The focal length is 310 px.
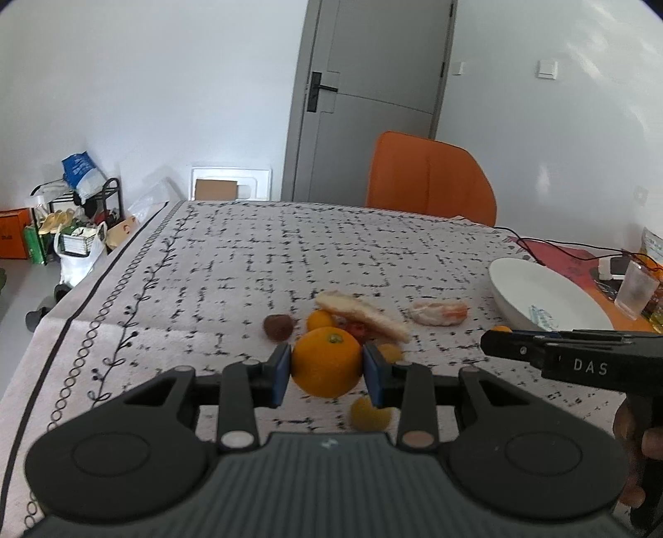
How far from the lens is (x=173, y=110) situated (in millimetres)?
1356

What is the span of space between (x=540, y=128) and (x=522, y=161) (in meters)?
0.17

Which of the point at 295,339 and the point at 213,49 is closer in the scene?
the point at 295,339

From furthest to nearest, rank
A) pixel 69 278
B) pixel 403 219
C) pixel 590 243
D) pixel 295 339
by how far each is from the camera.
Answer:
pixel 69 278 > pixel 590 243 > pixel 403 219 > pixel 295 339

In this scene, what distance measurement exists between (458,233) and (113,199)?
1825 millimetres

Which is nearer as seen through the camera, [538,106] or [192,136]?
[538,106]

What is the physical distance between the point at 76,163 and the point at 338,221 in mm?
1661

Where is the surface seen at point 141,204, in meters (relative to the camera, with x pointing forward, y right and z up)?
(1.349, -0.969, 0.373)

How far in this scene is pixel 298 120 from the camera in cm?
152.5

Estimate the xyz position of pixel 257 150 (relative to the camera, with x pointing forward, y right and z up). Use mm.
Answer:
(1583, -396, 698)

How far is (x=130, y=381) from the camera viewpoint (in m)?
0.18

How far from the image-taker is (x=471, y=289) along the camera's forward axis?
1.227ft

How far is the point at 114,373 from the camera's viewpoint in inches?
7.14

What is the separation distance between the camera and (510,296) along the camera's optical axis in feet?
1.15

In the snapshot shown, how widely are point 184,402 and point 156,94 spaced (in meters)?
1.84

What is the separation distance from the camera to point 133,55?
3.653ft

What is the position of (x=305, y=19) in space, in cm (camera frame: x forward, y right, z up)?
(121.4, -12.4, 136.9)

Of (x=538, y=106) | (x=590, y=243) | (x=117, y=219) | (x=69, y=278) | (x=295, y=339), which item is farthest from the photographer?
(x=117, y=219)

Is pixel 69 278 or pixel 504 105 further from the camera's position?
pixel 69 278

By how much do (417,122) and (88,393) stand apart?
1.92 meters

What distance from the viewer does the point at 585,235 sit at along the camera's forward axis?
2.491ft

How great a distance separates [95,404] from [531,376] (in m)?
0.37

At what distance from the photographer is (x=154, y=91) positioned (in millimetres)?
1271
